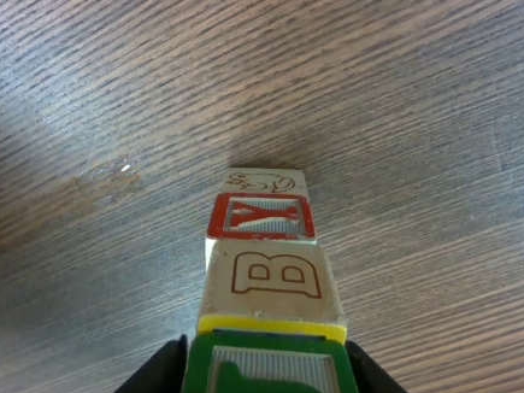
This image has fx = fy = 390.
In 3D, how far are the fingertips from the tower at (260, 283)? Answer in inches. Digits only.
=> 0.9
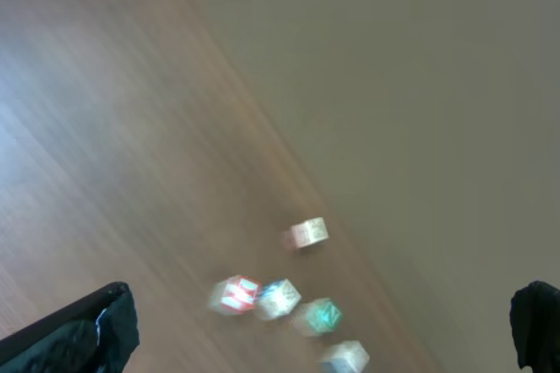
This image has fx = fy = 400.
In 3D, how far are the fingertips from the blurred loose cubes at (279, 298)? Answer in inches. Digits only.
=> 16.0
